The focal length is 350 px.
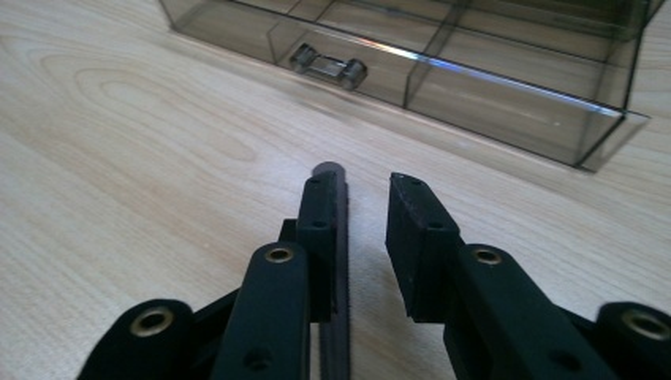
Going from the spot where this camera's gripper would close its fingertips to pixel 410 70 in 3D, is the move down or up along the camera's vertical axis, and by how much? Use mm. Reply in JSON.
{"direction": "up", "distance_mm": 54}

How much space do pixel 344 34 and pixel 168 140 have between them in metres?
0.090

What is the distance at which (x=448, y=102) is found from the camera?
0.458 ft

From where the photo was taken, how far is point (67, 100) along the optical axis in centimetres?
17.4

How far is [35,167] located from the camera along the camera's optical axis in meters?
0.151

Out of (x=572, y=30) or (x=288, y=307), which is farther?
(x=572, y=30)

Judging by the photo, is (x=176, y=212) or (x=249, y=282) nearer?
(x=249, y=282)

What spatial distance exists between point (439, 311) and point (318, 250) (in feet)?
0.101

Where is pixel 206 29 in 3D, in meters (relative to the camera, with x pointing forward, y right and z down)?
(0.185, -0.069, -0.087)

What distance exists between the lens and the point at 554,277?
111mm

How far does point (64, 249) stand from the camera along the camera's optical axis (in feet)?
0.419

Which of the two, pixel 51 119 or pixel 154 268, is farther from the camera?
pixel 51 119

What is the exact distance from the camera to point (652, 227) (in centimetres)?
11.8

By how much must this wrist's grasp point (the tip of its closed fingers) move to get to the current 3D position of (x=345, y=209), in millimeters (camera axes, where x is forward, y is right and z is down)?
(16, -5, 1)

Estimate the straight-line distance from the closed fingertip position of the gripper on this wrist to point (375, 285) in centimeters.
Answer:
2.5

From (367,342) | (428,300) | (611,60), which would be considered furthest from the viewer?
(611,60)

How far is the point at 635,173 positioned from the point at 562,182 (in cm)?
2.8

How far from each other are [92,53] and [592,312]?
262 millimetres

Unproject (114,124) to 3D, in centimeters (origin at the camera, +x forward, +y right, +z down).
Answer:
(16.2, -10.5, -3.1)

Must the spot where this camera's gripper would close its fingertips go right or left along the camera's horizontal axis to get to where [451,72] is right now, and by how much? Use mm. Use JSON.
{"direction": "right", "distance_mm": 34}

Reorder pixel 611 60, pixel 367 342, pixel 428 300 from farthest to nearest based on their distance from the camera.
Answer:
1. pixel 611 60
2. pixel 367 342
3. pixel 428 300

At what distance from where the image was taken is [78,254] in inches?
4.97

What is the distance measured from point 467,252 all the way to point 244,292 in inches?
1.74

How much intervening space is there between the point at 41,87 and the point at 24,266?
0.108m

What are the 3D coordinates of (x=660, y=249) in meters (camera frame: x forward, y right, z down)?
(0.114, 0.109, 0.020)

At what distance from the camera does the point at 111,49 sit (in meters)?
0.196

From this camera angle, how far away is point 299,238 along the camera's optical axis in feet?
0.240
